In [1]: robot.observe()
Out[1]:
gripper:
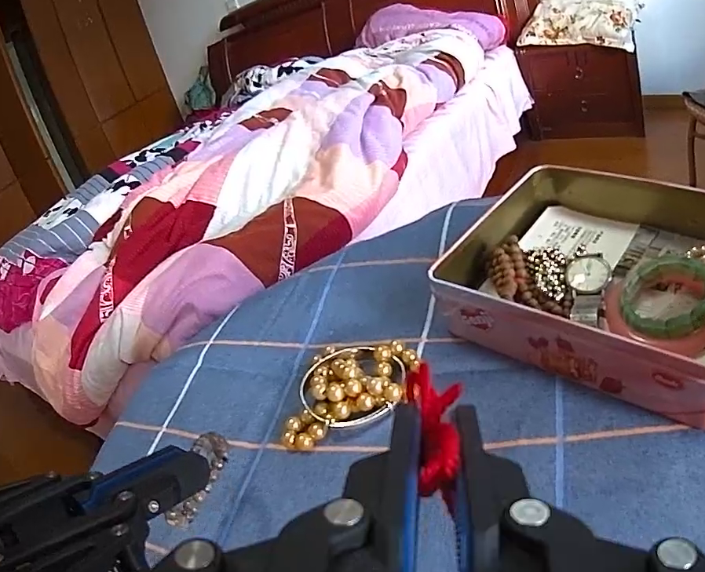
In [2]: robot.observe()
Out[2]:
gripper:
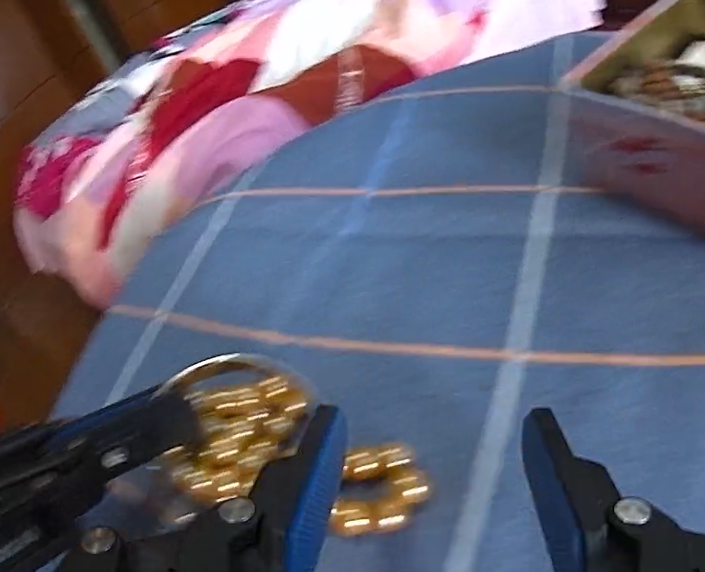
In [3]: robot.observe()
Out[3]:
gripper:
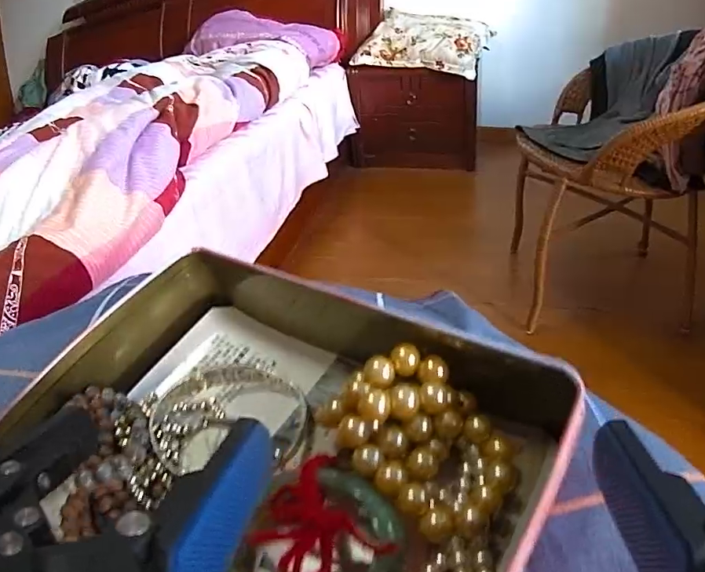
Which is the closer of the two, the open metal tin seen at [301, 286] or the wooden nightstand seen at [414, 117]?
The open metal tin
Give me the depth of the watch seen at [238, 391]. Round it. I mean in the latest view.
Roughly 22 cm
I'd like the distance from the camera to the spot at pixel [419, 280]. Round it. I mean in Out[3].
Roughly 137 cm
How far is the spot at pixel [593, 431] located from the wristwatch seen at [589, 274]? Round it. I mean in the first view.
Roughly 12 cm
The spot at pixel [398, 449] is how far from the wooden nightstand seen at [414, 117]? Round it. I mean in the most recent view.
Roughly 190 cm
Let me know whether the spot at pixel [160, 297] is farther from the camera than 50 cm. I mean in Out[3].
No
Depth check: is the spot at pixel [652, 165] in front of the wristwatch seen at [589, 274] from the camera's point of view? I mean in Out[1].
No
